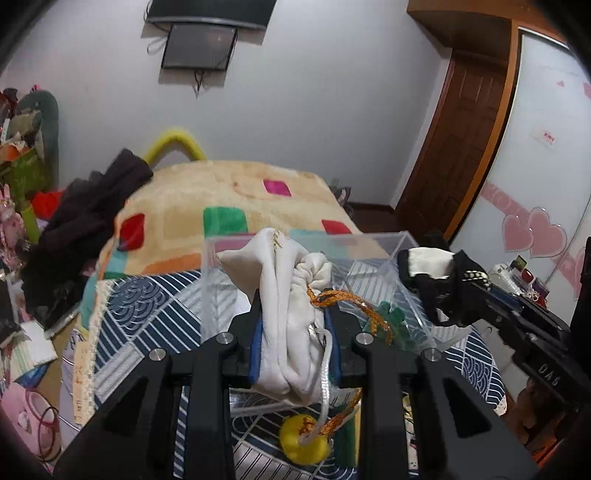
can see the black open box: False.
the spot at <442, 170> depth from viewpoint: 1.73 meters.
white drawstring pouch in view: True.
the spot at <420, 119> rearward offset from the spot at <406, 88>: 0.27 meters.
